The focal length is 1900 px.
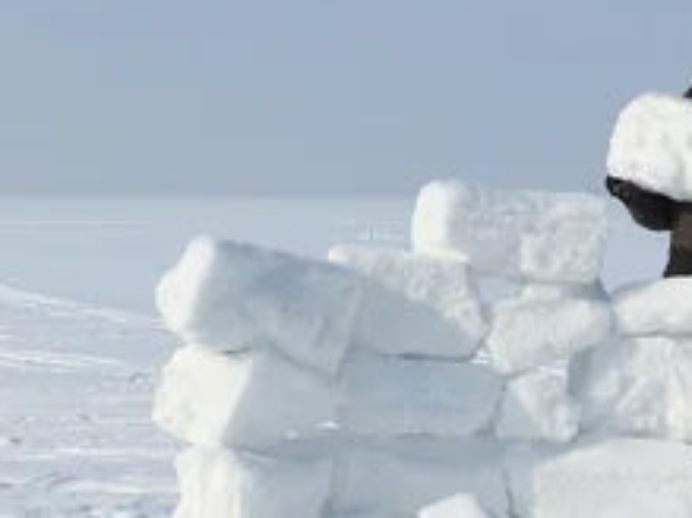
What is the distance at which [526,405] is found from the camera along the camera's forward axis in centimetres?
522

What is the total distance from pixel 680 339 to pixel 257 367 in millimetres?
1209

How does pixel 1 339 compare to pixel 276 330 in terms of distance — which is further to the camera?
pixel 1 339

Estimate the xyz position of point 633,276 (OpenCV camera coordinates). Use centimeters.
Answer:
(329, 20, 2163)

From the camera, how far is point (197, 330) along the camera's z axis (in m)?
4.90

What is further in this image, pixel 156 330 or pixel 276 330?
pixel 156 330

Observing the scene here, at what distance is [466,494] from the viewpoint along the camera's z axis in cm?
495

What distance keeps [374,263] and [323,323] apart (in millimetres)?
268

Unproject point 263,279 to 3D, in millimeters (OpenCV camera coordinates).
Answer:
(-211, 53, 4920)

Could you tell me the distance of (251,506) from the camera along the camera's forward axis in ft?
16.1

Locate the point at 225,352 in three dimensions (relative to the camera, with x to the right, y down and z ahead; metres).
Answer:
(-0.32, 0.25, 5.04)

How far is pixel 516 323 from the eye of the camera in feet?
17.1

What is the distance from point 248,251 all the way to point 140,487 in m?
3.08

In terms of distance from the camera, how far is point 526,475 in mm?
5234

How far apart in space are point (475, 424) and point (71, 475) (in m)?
3.37

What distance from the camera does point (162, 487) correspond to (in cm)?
782

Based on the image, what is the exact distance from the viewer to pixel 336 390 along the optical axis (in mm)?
5176

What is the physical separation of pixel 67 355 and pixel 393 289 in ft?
29.1

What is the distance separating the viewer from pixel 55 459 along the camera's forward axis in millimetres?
8728
